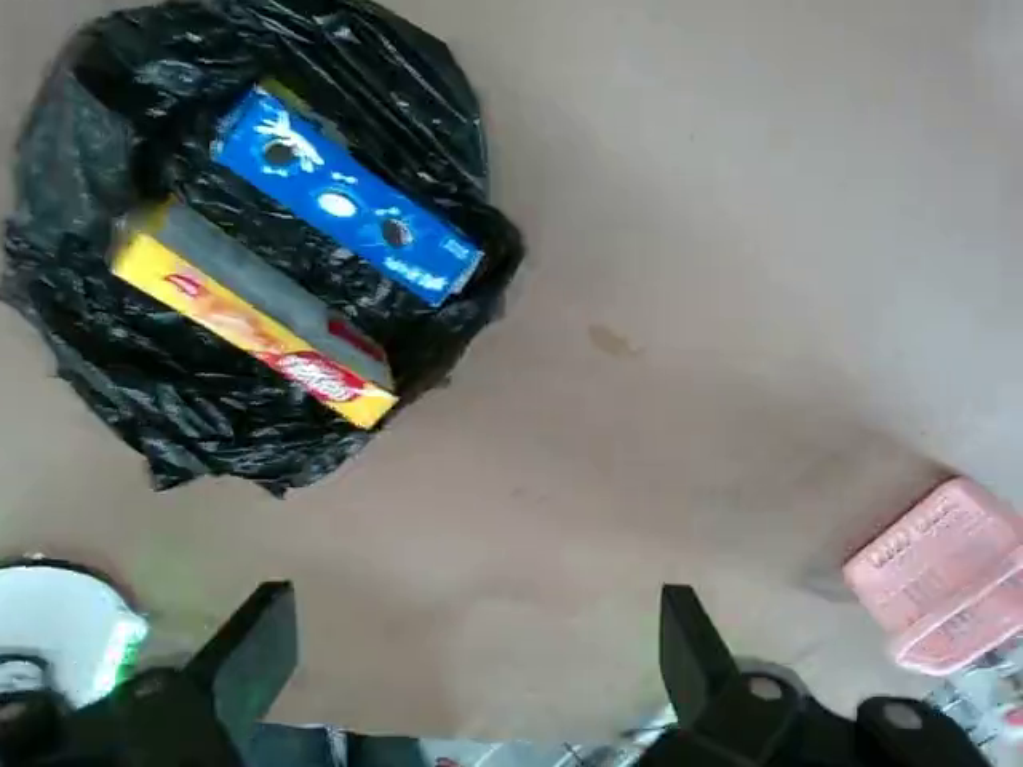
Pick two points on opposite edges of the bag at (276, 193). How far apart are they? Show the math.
Physical size ≈ 35.3 cm
Opposite edges: (58, 374), (448, 51)
Apparent size = √((448 − 58)² + (374 − 51)²) = 506 px
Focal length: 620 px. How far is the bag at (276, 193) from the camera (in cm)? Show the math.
Distance from the camera = focal length × physical size ÷ apparent size = 620 × 35.3 ÷ 506 = 43.3 cm
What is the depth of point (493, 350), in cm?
57.7
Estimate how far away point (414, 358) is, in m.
0.520
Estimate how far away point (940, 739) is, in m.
0.085
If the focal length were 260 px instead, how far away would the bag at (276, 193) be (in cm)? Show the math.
Distance from the camera = focal length × physical size ÷ apparent size = 260 × 35.3 ÷ 506 = 18.1 cm
